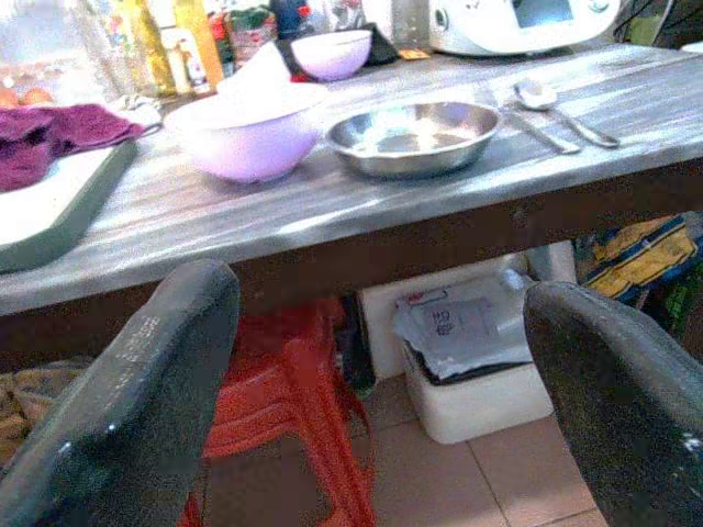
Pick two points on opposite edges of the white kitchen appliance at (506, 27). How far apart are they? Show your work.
Actual span ≈ 29.0 cm
Edges: (430, 27), (607, 27)
Span in pixels = 607 - 430 = 177 px
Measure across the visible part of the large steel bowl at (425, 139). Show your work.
Actual span ≈ 13.2 cm
Edges: (333, 148), (493, 134)
Span in pixels = sqrt((493 - 333)^2 + (148 - 134)^2) = 161 px
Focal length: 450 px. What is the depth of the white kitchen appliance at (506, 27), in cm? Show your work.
Depth = focal length * actual span / span in pixels = 450 * 29.0 / 177 = 73.7 cm
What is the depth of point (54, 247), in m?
0.33
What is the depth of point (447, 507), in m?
0.85
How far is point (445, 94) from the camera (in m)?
0.59
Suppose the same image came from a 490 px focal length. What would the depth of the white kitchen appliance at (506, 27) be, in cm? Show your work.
Depth = focal length * actual span / span in pixels = 490 * 29.0 / 177 = 80.3 cm
